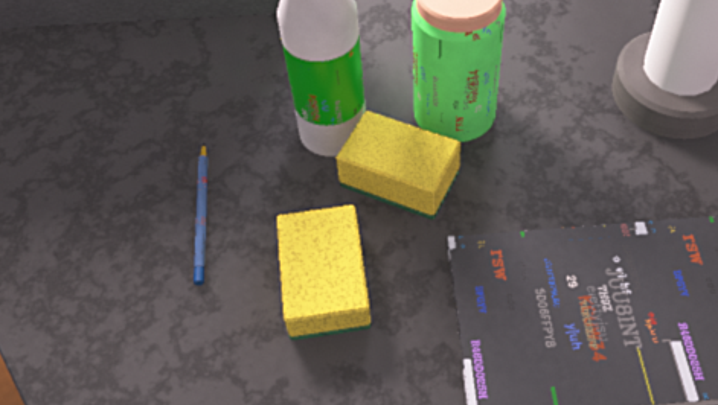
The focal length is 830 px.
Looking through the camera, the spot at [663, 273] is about 61 centimetres away.
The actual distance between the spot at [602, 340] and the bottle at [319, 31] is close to 30 centimetres.
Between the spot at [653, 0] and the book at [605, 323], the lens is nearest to the book at [605, 323].
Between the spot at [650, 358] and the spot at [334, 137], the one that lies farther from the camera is the spot at [334, 137].
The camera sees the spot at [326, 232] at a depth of 63 centimetres.
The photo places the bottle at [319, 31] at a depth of 60 centimetres.
